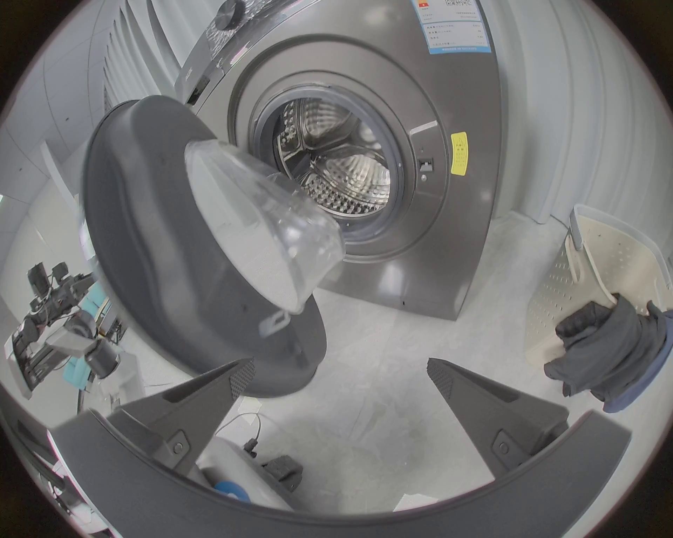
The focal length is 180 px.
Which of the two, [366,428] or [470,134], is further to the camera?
[366,428]

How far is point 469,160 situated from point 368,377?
1.788ft

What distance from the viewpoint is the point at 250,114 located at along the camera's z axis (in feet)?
0.839

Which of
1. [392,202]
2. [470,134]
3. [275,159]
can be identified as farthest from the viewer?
[275,159]

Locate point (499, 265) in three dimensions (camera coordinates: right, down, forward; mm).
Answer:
(591, -13, 533)

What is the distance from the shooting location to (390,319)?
0.572 meters

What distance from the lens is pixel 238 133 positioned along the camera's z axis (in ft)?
0.988

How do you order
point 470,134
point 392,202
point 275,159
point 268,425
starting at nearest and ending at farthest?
point 470,134, point 392,202, point 275,159, point 268,425

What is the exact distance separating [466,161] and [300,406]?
68.7cm

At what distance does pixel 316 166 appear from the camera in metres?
0.617

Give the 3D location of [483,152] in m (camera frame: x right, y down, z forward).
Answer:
(0.174, -0.139, 0.158)

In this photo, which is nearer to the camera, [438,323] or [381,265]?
[381,265]

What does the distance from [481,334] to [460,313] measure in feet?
0.298

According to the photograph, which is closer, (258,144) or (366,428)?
(258,144)

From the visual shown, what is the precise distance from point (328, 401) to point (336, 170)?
74.8 centimetres

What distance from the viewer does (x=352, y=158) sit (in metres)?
0.546

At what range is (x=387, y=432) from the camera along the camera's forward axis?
0.362m

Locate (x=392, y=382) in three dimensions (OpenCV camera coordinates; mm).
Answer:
(153, 315, 444)

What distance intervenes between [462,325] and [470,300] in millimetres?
93

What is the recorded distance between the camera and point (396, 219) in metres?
0.308

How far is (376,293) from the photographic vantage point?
1.779ft

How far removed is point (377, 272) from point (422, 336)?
0.249 m

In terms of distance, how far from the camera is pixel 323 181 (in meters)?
0.607
